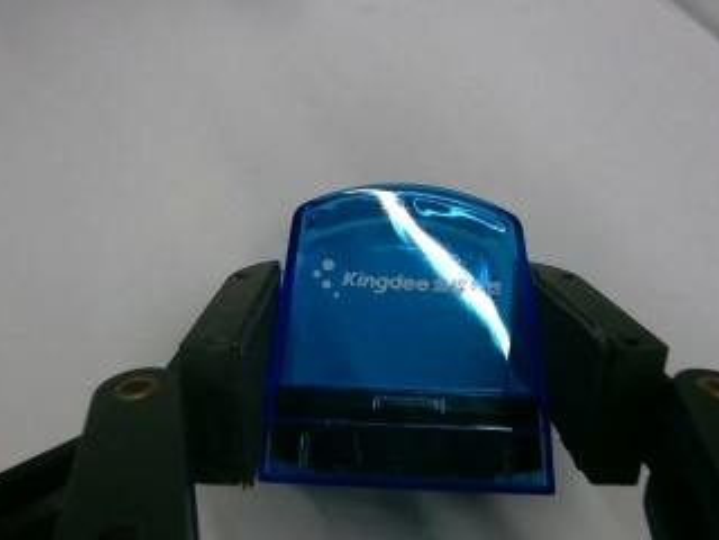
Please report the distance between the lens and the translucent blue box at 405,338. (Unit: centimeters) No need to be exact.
approximately 8 cm
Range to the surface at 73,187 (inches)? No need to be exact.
approximately 5 in
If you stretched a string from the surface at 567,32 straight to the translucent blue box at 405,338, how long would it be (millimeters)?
approximately 118 mm
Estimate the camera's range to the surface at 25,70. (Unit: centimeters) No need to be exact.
approximately 14 cm
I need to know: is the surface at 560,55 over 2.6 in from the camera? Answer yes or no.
yes
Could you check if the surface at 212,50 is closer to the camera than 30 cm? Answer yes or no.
yes
